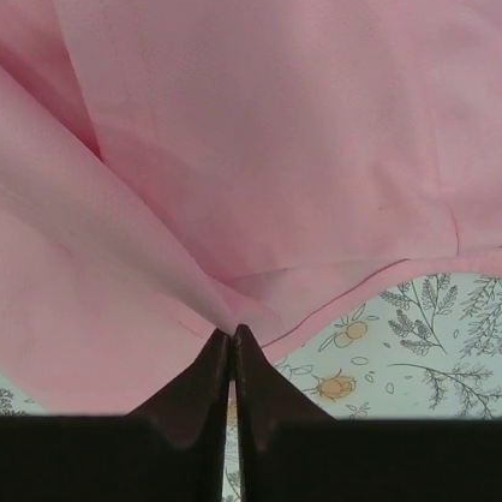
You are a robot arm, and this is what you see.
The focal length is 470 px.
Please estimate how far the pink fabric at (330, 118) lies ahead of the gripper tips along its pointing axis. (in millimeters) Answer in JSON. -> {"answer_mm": 58}
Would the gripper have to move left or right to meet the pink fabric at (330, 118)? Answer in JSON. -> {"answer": "right"}
